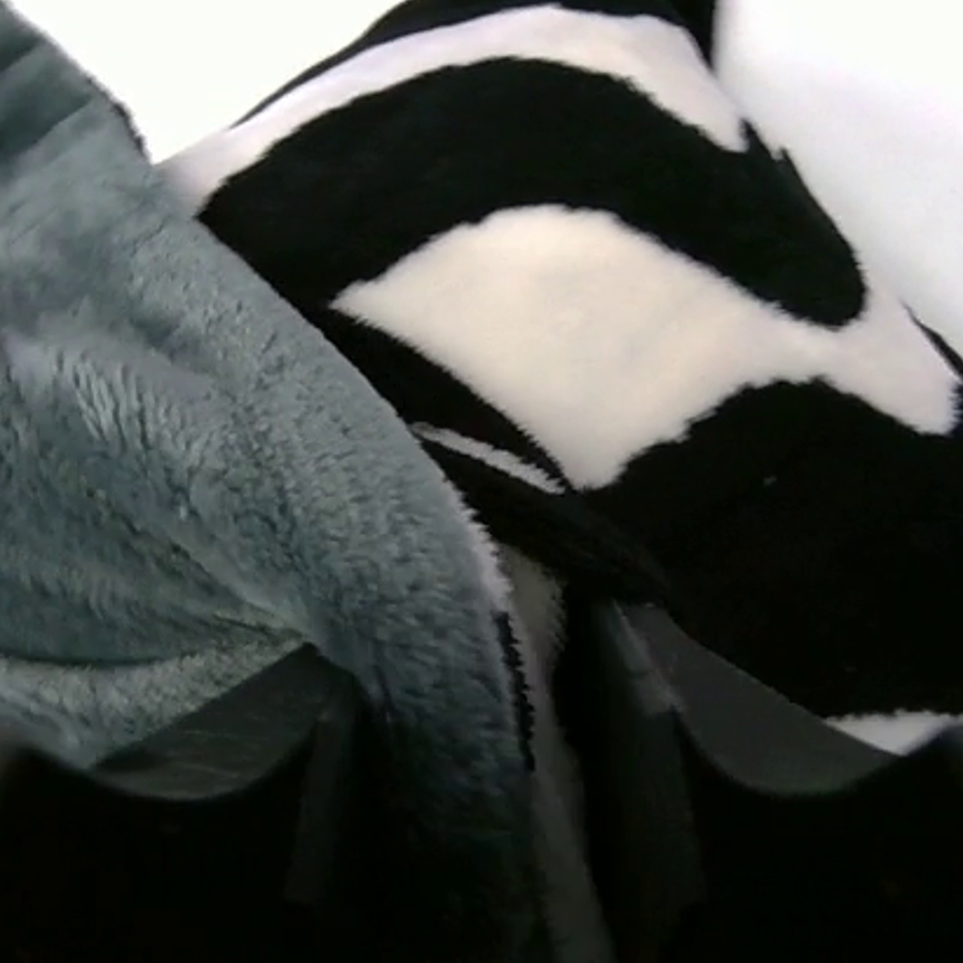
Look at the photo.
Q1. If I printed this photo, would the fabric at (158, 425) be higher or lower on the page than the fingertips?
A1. The fabric at (158, 425) is higher in the photo.

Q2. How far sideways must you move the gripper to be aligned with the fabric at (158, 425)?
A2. Roughly 3.9 cm to the left for the fabric at (158, 425).

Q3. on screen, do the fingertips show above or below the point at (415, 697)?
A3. In the camera image, the fingertips are above the point at (415, 697).

